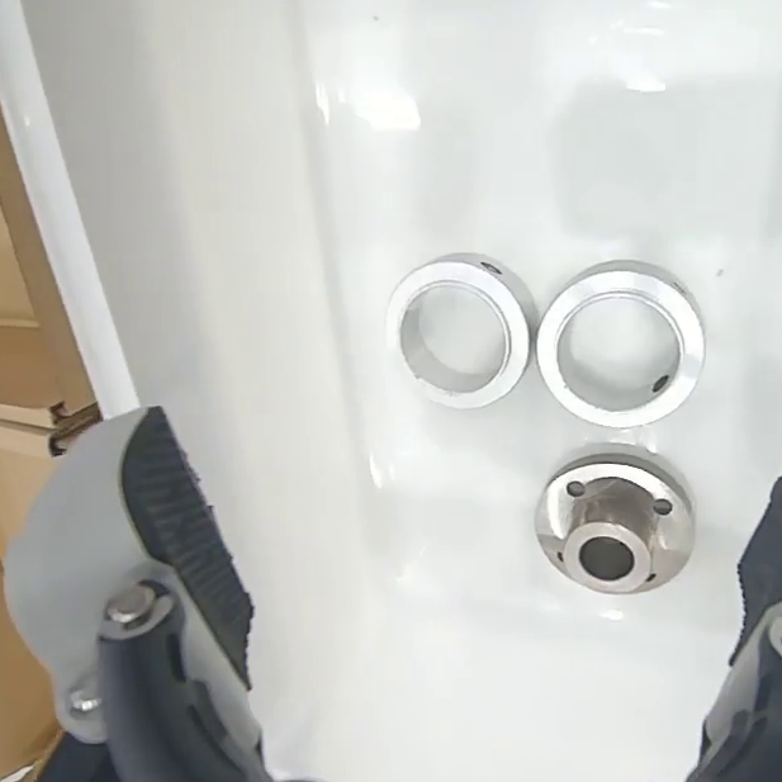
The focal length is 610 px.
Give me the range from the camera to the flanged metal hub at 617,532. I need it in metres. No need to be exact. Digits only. 0.20
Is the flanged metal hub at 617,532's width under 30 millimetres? no
